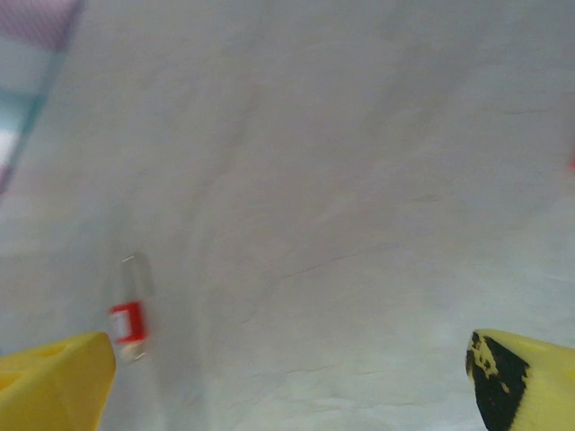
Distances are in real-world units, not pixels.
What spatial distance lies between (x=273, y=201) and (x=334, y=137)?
78 millimetres

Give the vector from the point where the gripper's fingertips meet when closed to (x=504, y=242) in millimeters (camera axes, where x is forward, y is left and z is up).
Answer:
(125, -136, 19)

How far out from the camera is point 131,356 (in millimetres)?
442

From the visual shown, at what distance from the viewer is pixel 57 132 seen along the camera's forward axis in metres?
0.527

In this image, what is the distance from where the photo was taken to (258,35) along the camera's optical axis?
1.024 ft

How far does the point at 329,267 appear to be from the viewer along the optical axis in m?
0.285

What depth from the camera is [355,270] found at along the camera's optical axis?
0.273 meters

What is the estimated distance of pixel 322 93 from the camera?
0.921 ft

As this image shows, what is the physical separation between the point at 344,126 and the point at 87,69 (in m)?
0.391

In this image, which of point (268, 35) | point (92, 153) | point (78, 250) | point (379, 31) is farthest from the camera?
point (78, 250)

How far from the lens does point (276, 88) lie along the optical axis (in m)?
0.305

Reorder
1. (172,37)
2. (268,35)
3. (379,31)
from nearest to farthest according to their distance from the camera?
(379,31) < (268,35) < (172,37)

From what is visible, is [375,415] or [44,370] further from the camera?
[375,415]

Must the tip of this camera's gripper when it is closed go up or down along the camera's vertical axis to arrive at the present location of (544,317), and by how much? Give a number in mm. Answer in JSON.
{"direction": "down", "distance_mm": 25}

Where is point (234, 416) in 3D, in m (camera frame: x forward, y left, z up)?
(0.353, 0.049, -0.201)

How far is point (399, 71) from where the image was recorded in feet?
0.810

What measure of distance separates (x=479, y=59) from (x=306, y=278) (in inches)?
7.83

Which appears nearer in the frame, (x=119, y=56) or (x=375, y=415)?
(x=375, y=415)

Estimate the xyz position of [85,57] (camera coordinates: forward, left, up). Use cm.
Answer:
(47.1, 26.6, 21.4)

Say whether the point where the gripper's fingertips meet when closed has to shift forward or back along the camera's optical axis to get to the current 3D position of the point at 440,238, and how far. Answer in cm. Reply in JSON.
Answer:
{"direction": "forward", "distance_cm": 14.5}

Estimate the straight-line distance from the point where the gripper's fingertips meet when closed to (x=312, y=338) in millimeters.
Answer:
217

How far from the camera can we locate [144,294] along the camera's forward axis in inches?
16.69

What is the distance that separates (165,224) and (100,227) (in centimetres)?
13.8

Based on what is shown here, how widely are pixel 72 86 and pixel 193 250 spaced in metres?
0.324

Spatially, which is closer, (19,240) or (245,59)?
(245,59)

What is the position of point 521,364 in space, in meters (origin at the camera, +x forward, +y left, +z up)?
(0.073, -0.050, -0.031)

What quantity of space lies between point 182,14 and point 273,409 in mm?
403
